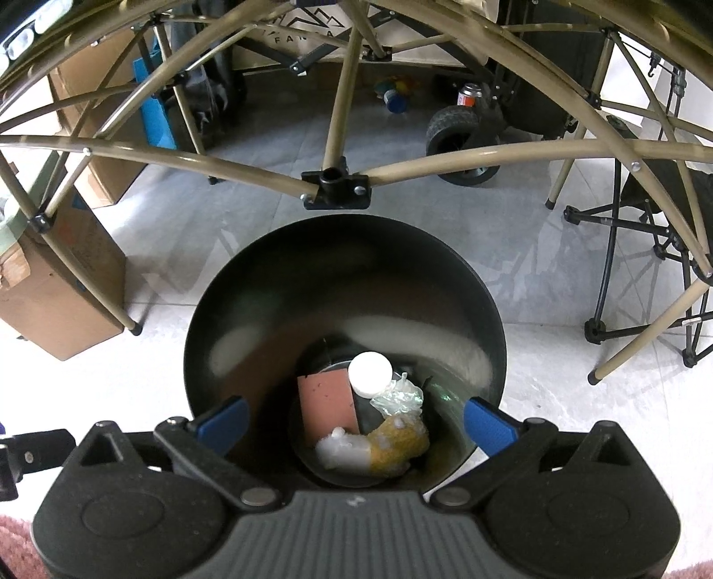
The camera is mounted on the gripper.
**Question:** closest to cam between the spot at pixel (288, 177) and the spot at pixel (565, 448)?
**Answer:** the spot at pixel (565, 448)

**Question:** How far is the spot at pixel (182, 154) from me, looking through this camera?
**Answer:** roughly 7.6 inches

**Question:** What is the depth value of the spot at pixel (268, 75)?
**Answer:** roughly 38.9 inches

